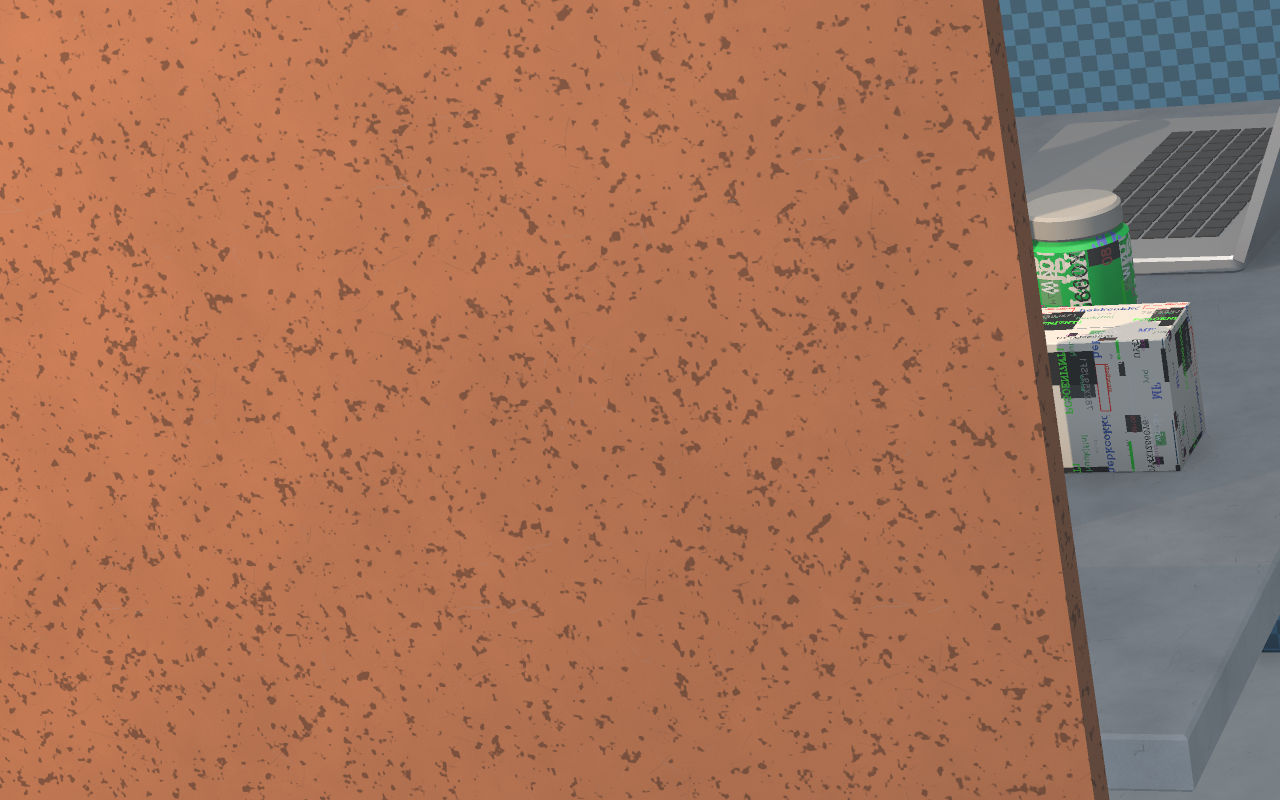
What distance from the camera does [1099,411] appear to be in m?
1.811

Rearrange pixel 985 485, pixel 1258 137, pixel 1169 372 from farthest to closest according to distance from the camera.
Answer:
1. pixel 1258 137
2. pixel 1169 372
3. pixel 985 485

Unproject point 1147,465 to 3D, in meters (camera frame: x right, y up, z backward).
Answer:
(0.287, -0.037, -1.812)

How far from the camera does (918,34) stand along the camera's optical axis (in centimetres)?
121.8

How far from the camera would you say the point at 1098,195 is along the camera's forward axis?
6.184 ft

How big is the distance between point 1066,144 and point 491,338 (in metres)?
1.205

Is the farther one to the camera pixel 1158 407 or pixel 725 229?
pixel 1158 407

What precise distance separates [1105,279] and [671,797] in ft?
1.947

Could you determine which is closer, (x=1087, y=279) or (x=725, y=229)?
(x=725, y=229)

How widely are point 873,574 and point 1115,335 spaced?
53.2 cm

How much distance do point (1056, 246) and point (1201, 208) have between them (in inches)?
16.09

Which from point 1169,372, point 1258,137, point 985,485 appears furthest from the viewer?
point 1258,137

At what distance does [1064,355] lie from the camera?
1807 mm

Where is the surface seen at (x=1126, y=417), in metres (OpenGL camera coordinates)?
(0.274, -0.010, -1.806)

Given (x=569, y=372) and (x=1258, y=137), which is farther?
(x=1258, y=137)

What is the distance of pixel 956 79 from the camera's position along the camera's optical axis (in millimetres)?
1219

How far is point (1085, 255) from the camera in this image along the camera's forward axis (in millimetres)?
1856

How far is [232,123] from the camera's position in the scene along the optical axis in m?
1.348

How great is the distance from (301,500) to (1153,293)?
34.39 inches

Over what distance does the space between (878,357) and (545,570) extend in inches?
7.42

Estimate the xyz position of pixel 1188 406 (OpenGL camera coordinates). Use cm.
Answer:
(31.3, -0.4, -182.5)

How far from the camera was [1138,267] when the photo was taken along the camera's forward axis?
7.078ft

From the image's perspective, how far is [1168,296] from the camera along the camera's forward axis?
6.915ft
